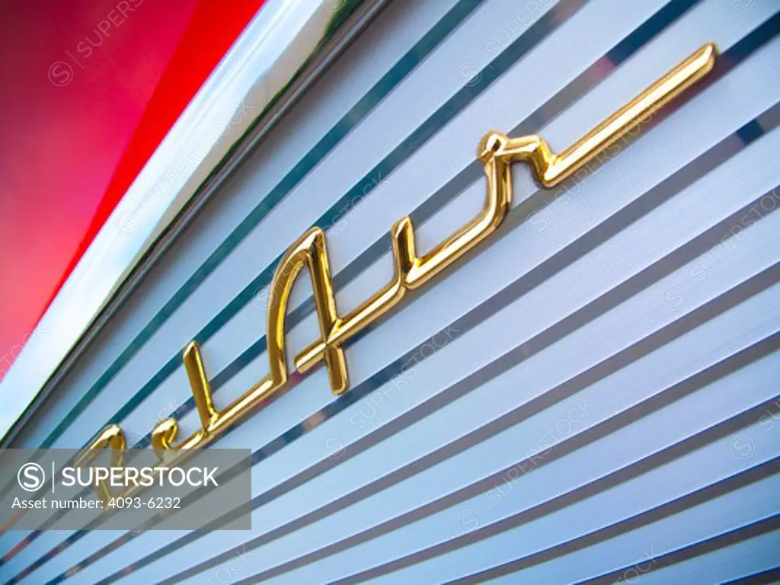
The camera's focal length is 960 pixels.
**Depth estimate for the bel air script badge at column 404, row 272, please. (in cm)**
26.3

